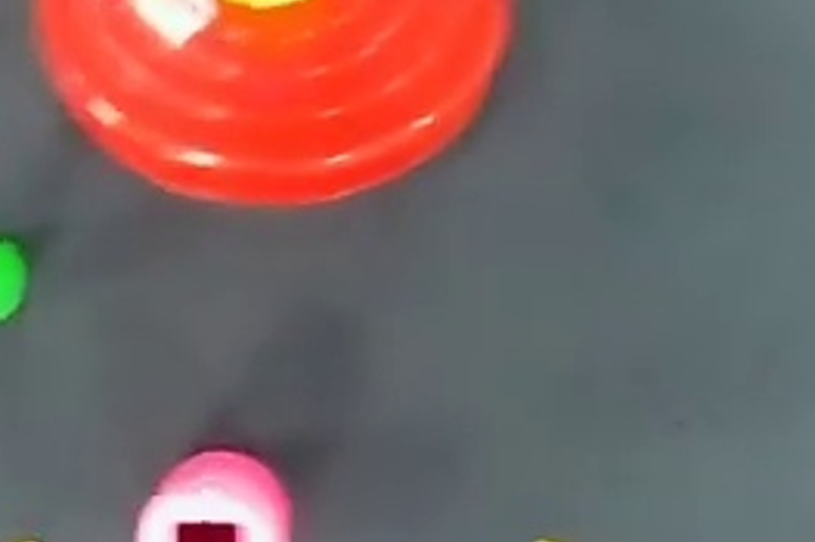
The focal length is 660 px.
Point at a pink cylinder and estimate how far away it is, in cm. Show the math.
Pixel: (215, 515)
Edge pixels: (137, 535), (289, 535)
Apparent size = 289 − 137 = 152 px
Actual size ≈ 3.5 cm
Depth = focal length × actual size ÷ apparent size = 660 × 3.5 ÷ 152 = 15.2 cm
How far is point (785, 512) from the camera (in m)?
0.201
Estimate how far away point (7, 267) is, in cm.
18.9
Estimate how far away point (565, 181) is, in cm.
21.3
